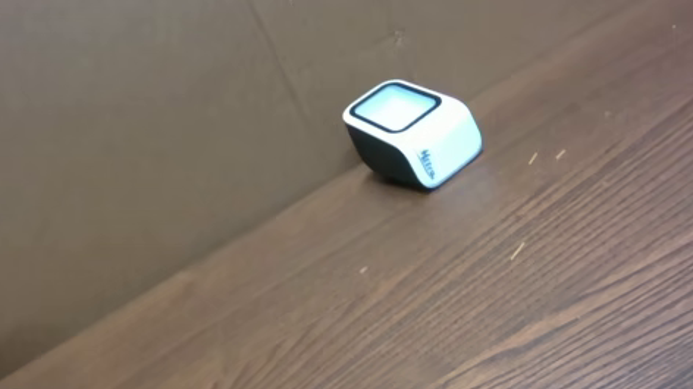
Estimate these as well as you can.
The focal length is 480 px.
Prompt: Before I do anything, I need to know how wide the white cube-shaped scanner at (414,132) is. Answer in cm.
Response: 11.7 centimetres

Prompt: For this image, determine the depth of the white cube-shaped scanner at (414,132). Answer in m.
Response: 0.475 metres

